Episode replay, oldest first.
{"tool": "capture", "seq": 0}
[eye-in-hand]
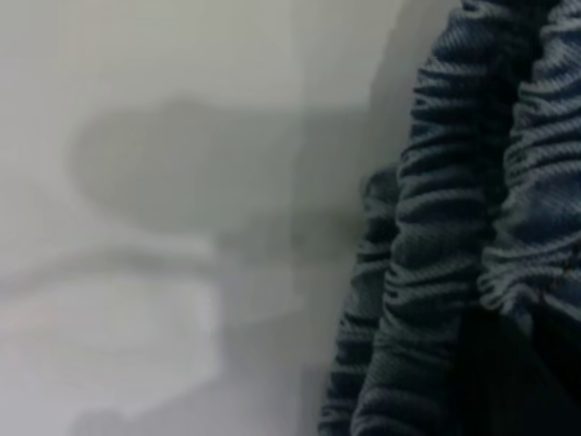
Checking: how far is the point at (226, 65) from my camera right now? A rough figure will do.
0.14 m
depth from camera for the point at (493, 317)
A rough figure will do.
0.11 m
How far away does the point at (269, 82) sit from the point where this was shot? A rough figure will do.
0.14 m
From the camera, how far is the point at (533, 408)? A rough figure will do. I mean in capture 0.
0.09 m
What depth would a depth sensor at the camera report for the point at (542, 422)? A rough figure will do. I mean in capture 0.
0.08 m
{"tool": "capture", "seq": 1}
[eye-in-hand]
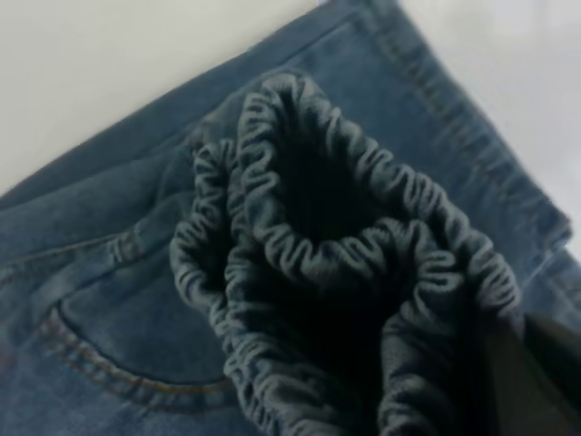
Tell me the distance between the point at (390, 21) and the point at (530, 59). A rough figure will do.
0.08 m
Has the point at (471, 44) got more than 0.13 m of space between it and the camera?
Yes
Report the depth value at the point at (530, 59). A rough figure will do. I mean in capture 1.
0.31 m
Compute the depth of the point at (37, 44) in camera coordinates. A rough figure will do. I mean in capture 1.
0.28 m
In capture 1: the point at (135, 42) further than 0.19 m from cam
Yes
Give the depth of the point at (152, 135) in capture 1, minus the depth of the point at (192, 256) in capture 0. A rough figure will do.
0.14 m
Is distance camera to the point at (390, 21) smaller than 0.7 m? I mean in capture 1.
Yes
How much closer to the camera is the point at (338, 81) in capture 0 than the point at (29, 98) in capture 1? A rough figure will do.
0.13 m
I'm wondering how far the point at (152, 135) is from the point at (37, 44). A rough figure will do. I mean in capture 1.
0.07 m
